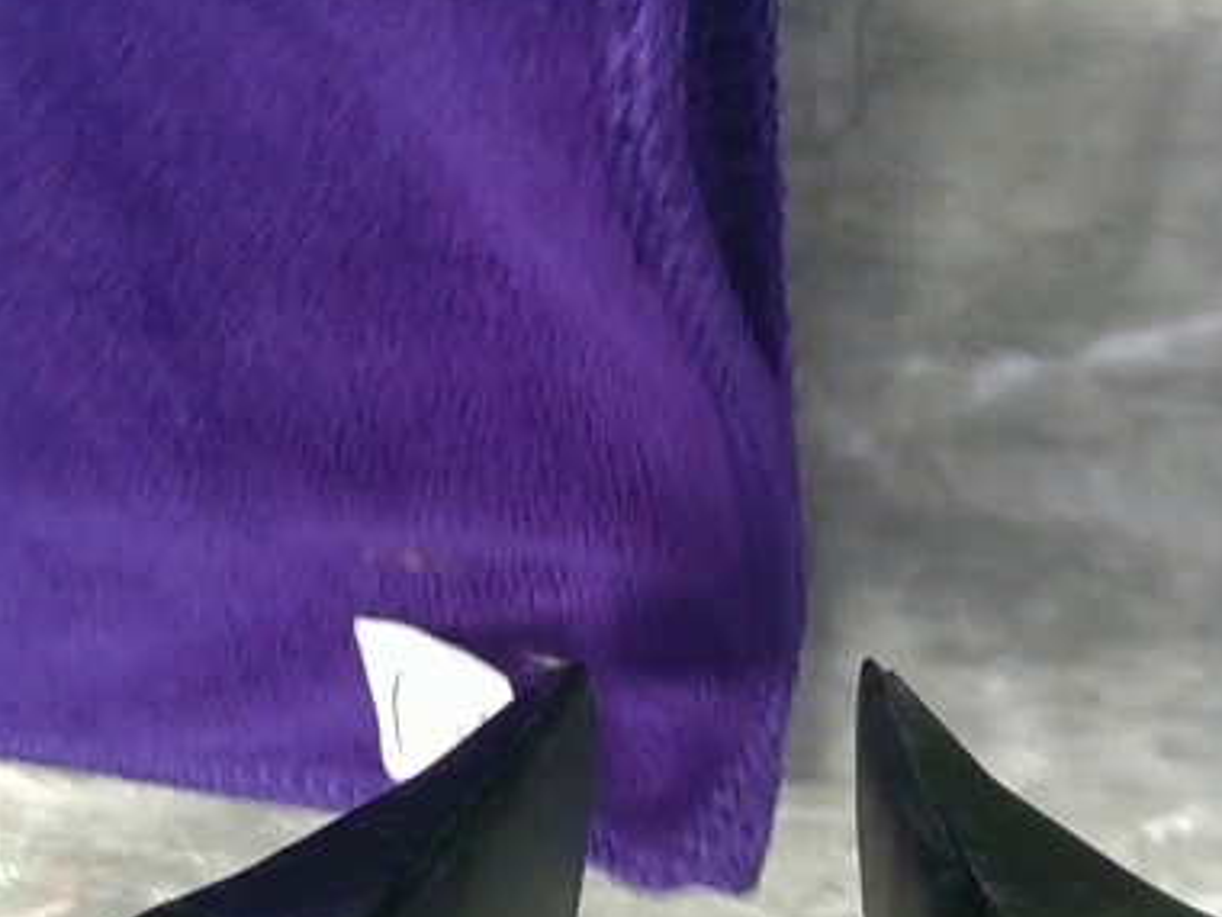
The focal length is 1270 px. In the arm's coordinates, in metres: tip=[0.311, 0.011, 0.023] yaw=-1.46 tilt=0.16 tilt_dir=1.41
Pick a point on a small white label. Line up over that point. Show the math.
Small white label: pixel (435, 693)
Going straight down, the gripper lands at: (726, 669)
Gap right in the image ≈ -0.040 m
Gap up in the image ≈ -0.013 m
Image right, in the arm's axes = (cos(yaw), sin(yaw)) = (cos(-1.46), sin(-1.46)) = (0.111, -0.994)
Image up, in the arm's axes = (-sin(yaw), cos(yaw)) = (0.994, 0.111)
Move = gap right · image right + gap up · image up = -0.040 · (0.111, -0.994) + (-0.013) · (0.994, 0.111) = (-0.017, 0.038) m
Goal = tip + move = (0.311, 0.011) + (-0.017, 0.038) = (0.294, 0.049) m
Distance to move = √((-0.017)² + 0.038²) = 0.042 m
Lined up before moving (within 0.02 m)? 0.042 ≥ 0.02, so no
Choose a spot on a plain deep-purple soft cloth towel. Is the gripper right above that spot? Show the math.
Plain deep-purple soft cloth towel: pixel (249, 178)
Going straight down, the gripper lands at: (726, 669)
Gap right in the image ≈ -0.041 m
Gap up in the image ≈ 0.062 m
Image right, in the arm's axes = (cos(yaw), sin(yaw)) = (cos(-1.46), sin(-1.46)) = (0.111, -0.994)
Image up, in the arm's axes = (-sin(yaw), cos(yaw)) = (0.994, 0.111)
Move = gap right · image right + gap up · image up = -0.041 · (0.111, -0.994) + 0.062 · (0.994, 0.111) = (0.057, 0.048) m
Goal = tip + move = (0.311, 0.011) + (0.057, 0.048) = (0.368, 0.059) m
Distance to move = √(0.057² + 0.048²) = 0.075 m
Lined up (within 0.02 m)? 0.075 ≥ 0.02, so no
